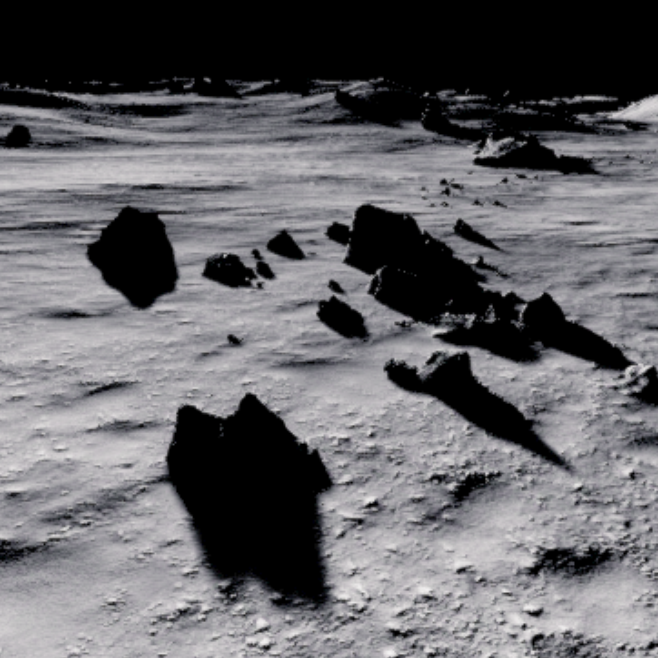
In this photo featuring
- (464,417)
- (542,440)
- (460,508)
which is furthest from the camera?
(464,417)

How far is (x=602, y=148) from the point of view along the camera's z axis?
181ft

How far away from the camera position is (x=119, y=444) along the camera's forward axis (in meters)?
5.47

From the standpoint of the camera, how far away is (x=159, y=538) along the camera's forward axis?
4141mm

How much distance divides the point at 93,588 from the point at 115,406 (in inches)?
110

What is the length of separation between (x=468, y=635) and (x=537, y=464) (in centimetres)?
214

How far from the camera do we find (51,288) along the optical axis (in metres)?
11.0

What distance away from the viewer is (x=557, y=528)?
4219mm

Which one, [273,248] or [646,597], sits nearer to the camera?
[646,597]

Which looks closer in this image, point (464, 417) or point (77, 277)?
point (464, 417)

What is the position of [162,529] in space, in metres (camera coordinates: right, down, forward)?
(-1.14, 1.40, 4.24)

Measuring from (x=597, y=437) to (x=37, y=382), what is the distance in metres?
6.02

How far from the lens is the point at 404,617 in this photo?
11.2 feet

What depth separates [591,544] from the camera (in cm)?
403

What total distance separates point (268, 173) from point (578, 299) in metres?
25.2

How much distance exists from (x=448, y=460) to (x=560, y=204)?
19841 mm

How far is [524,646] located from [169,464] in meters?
3.14

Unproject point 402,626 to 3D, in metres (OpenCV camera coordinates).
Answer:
(0.44, 1.71, 3.35)

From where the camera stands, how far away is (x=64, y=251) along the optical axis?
1419 cm

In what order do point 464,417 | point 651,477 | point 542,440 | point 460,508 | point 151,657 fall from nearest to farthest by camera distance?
point 151,657, point 460,508, point 651,477, point 542,440, point 464,417

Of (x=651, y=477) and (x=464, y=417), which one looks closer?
(x=651, y=477)

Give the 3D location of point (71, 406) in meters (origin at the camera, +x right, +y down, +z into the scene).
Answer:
(-2.58, 0.78, 6.27)

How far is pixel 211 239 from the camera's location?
1594 centimetres
